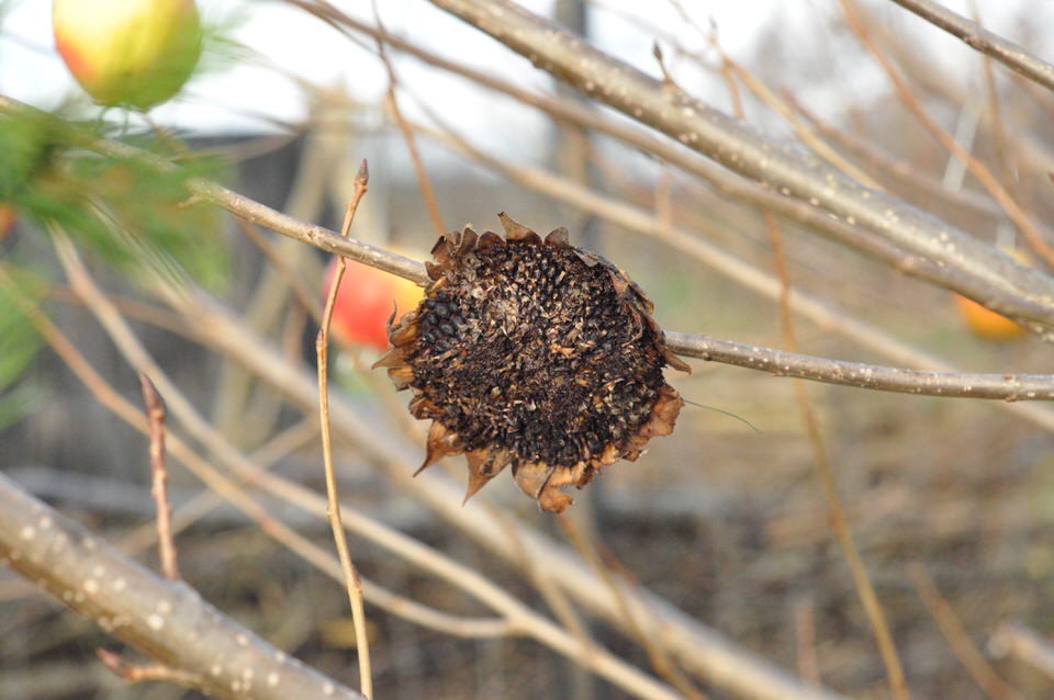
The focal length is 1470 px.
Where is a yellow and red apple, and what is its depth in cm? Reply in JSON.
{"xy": [368, 304], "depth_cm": 105.6}
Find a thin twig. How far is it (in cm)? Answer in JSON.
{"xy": [159, 477], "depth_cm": 55.6}
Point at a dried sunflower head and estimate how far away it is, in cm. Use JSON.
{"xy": [533, 360], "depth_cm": 49.0}
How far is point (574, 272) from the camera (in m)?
0.486
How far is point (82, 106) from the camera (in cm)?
39.2
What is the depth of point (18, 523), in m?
0.528
